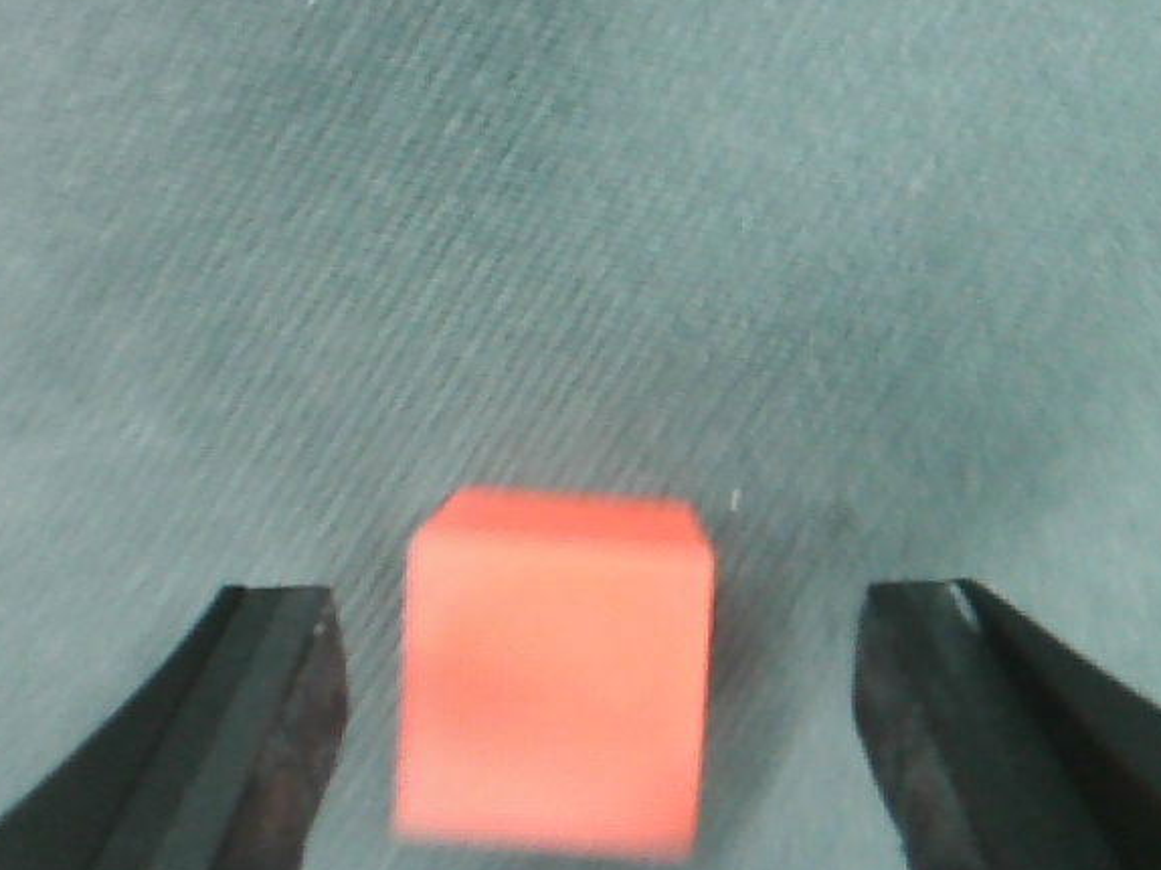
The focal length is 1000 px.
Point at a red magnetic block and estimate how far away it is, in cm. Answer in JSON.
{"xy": [559, 612], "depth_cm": 11.6}
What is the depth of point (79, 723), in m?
0.15
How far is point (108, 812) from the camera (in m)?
0.08
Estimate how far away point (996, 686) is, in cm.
9.3
